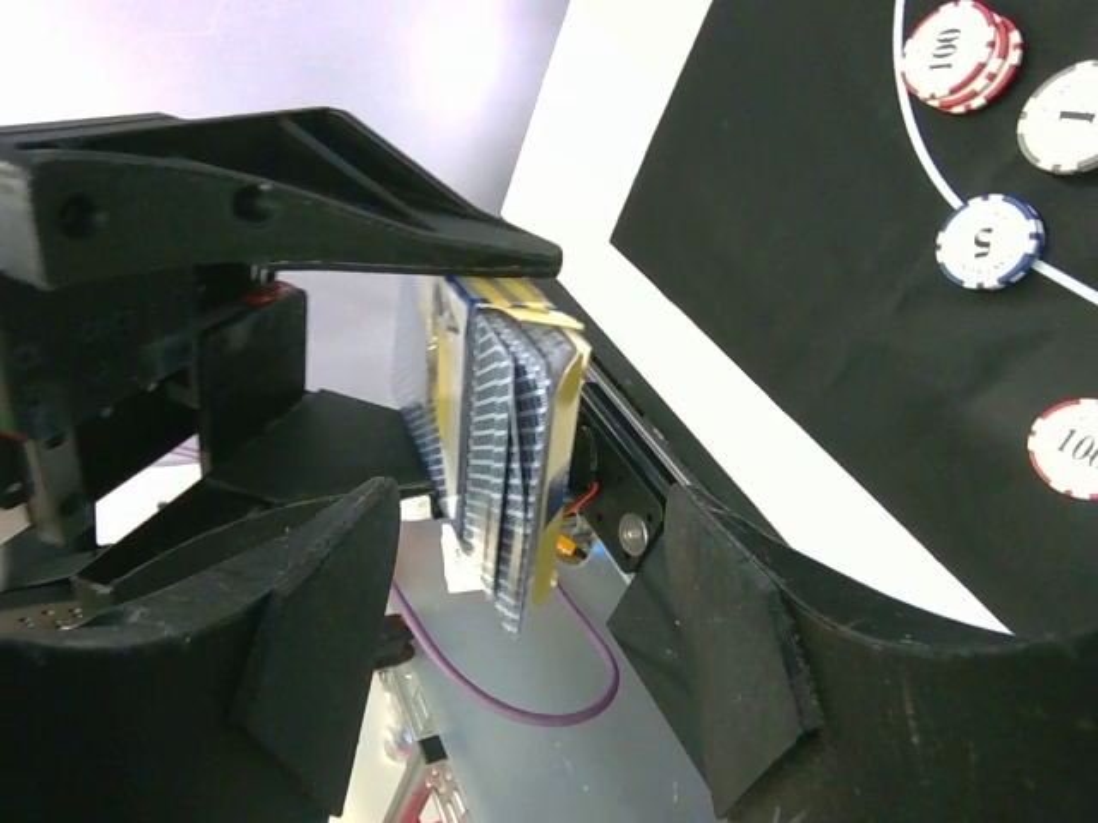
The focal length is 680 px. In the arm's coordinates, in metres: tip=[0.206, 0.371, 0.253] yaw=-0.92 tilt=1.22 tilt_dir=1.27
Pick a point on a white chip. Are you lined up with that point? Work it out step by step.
White chip: at (1066, 432)
Where the gripper would land, going straight down: (543, 493)
Offset right in the image ≈ 0.013 m
Offset up in the image ≈ 0.011 m
Image right, in the arm's axes = (cos(yaw), sin(yaw)) = (cos(-0.92), sin(-0.92)) = (0.606, -0.796)
Image up, in the arm's axes = (-sin(yaw), cos(yaw)) = (0.796, 0.606)
Move = offset right * image right + offset up * image up = 0.013 * (0.606, -0.796) + 0.011 * (0.796, 0.606) = (0.017, -0.004) m
Goal = tip + move = (0.206, 0.371) + (0.017, -0.004) = (0.223, 0.367) m
Length of the move = sqrt(0.017^2 + (-0.004)^2) = 0.017 m
Lined up (within 0.02 m)? 0.017 < 0.02, so yes
